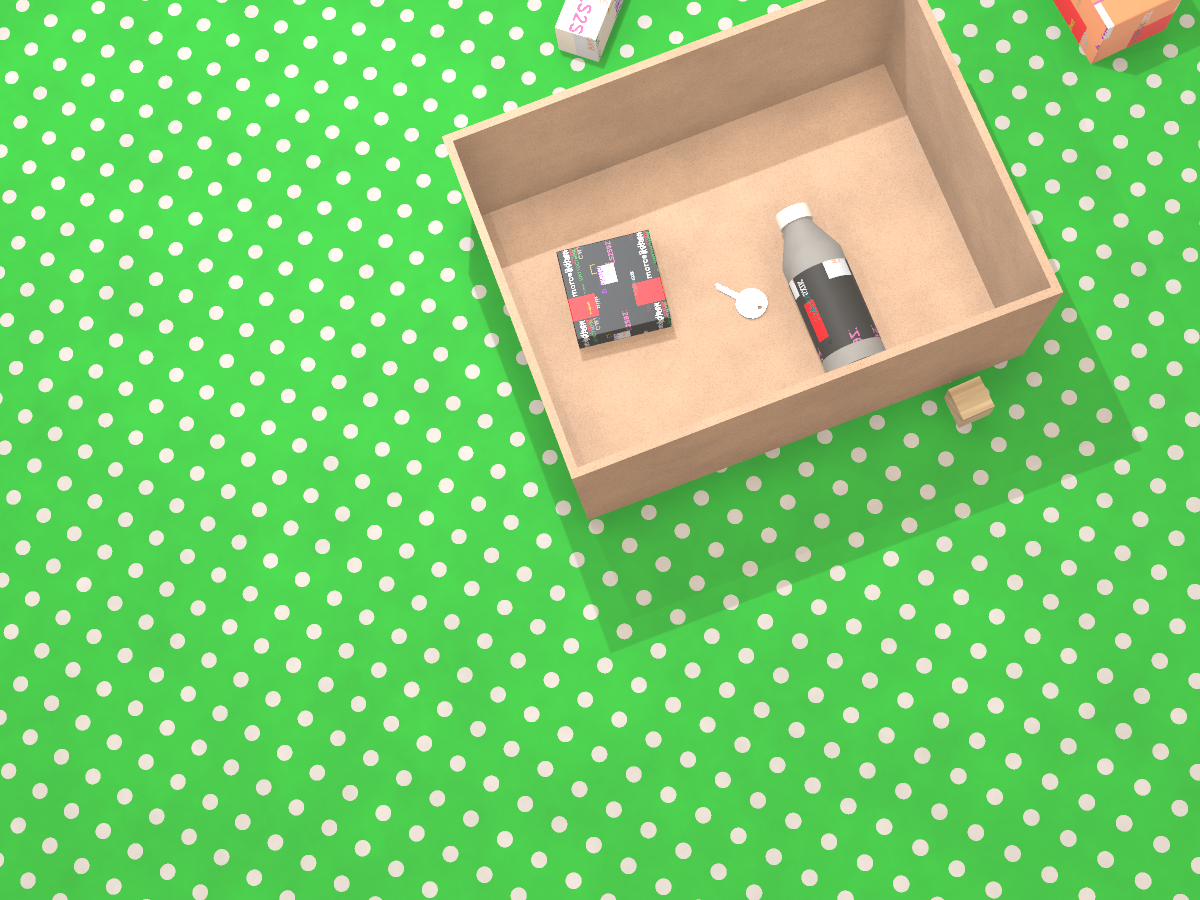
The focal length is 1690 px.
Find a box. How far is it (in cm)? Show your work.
Location: (614, 289)
Edges: (602, 241), (626, 337)
Apparent size = sqrt((626 - 602)^2 + (337 - 241)^2) = 99 px
True size ≈ 8.7 cm
Distance = focal length * true size / apparent size = 1690 * 8.7 / 99 = 148.5 cm
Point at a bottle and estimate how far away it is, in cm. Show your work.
Location: (826, 291)
Edges: (793, 296), (851, 272)
Apparent size = sqrt((851 - 793)^2 + (296 - 272)^2) = 63 px
True size ≈ 5.3 cm
Distance = focal length * true size / apparent size = 1690 * 5.3 / 63 = 142.2 cm
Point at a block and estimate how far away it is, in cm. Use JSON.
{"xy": [969, 402], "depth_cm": 141.3}
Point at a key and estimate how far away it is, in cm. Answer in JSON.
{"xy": [747, 301], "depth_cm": 146.9}
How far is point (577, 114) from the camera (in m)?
1.382
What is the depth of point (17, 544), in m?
1.470
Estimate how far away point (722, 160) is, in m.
1.503
